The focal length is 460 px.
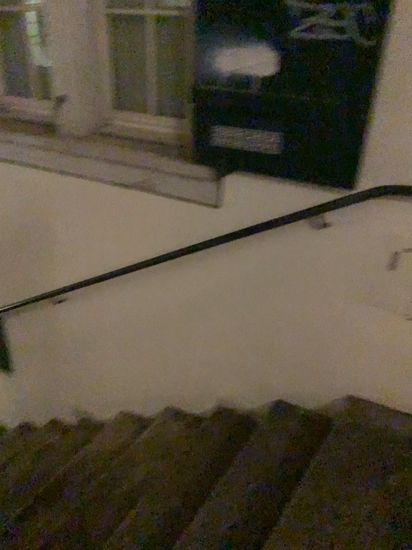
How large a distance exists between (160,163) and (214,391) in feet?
3.67

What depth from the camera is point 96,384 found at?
264 centimetres

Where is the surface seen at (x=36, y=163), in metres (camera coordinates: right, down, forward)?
(-0.78, -0.49, 2.11)

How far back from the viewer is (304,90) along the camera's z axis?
1436mm

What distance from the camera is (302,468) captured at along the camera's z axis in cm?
174

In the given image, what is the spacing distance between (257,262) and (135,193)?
2.03 ft

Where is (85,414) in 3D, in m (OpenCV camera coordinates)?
(-0.73, 0.88, 2.77)

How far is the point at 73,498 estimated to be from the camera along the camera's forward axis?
214cm

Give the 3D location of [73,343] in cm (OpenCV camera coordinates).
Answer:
(-75, 43, 259)

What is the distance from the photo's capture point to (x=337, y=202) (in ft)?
5.22

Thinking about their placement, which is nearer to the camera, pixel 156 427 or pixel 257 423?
pixel 257 423

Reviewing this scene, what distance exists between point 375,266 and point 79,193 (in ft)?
4.39

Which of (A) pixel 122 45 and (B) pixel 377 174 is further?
(A) pixel 122 45

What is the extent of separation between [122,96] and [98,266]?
2.66 feet

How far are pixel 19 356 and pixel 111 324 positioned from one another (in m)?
0.89

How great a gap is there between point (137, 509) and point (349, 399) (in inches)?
38.1

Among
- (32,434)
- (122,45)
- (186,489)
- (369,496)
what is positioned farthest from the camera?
(32,434)

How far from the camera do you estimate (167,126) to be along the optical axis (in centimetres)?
200

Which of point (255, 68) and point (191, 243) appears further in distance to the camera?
point (191, 243)

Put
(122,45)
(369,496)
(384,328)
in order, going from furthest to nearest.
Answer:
1. (122,45)
2. (384,328)
3. (369,496)

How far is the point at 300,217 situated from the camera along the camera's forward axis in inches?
65.9

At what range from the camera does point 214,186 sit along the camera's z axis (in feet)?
5.87

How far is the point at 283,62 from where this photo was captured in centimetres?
143
